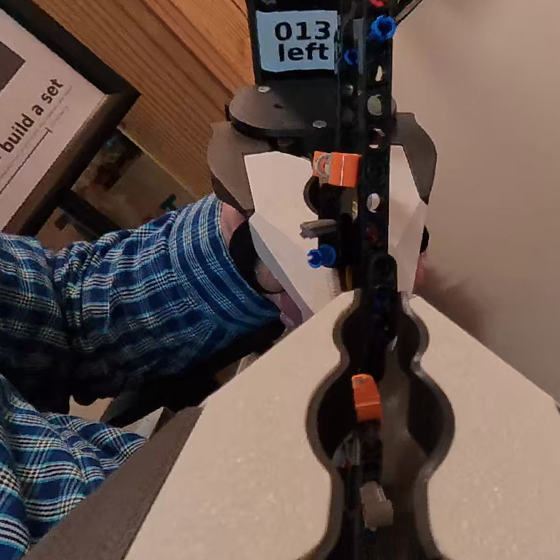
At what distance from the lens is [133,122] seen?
77.3 cm

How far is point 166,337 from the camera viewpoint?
1.367ft

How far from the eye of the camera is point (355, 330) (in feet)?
0.395

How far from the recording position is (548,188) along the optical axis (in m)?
0.273

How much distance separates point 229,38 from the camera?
2.414ft

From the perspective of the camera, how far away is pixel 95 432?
359 millimetres

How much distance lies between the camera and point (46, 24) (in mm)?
642

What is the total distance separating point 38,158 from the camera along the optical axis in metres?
0.644

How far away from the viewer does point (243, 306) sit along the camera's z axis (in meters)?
0.379

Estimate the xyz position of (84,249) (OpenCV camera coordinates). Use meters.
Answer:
(-0.138, -0.016, 0.467)

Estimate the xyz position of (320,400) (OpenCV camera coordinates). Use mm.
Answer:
(8, 21, 95)
